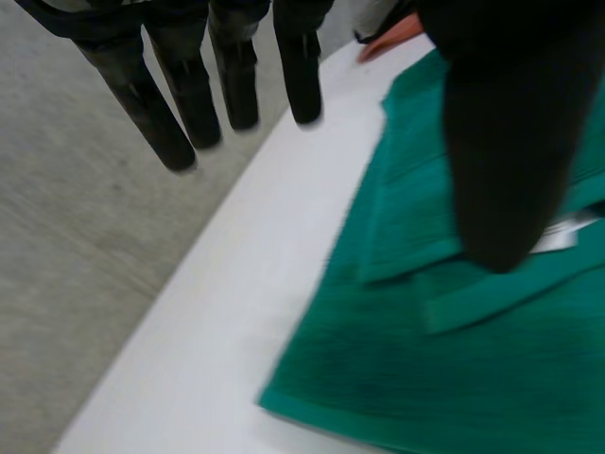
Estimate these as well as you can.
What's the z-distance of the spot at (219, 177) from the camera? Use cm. I'd say 69.7 cm.
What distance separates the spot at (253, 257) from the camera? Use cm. Close to 44.9 cm.
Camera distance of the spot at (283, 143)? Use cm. About 64.6 cm.
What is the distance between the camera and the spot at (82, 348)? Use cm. 51.8 cm.
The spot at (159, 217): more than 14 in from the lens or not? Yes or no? yes
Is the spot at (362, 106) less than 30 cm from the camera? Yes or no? no
